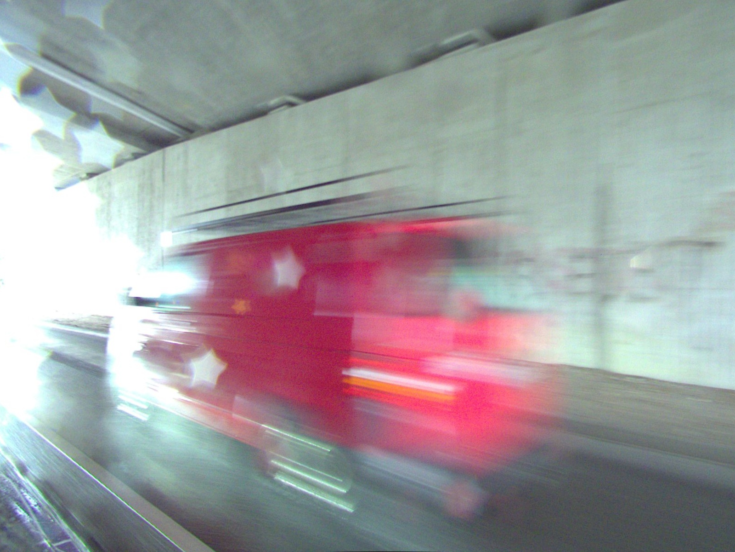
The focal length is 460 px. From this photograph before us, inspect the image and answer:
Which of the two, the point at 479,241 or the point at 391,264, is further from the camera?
the point at 391,264

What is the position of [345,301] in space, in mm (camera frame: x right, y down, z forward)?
(-126, 153, 2803)

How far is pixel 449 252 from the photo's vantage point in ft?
7.78

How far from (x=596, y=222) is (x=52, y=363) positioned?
998 cm

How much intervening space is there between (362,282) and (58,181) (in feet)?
90.3

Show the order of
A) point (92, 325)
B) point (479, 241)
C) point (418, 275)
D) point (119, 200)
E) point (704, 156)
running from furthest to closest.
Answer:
point (119, 200) > point (92, 325) > point (704, 156) > point (418, 275) > point (479, 241)

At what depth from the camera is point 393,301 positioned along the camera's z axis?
8.26 feet

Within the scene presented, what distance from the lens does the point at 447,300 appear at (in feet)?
7.49

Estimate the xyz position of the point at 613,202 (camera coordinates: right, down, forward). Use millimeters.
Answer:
(3455, -1000, 6267)

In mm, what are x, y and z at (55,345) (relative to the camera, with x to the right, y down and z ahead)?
(-7712, 1665, 11754)

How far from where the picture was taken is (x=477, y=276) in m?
2.21

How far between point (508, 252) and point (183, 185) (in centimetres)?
1511

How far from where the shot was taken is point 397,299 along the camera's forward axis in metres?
2.50

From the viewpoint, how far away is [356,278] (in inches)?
108

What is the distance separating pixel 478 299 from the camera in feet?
7.03

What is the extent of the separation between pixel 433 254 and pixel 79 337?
14059mm

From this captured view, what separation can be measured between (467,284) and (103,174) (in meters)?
24.8

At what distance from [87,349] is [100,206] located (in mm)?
12320

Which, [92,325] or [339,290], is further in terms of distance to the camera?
[92,325]

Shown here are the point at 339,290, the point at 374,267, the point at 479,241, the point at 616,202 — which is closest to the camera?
the point at 479,241

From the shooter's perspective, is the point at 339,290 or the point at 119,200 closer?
the point at 339,290

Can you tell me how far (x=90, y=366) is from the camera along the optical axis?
857 centimetres

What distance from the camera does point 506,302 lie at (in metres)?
2.03
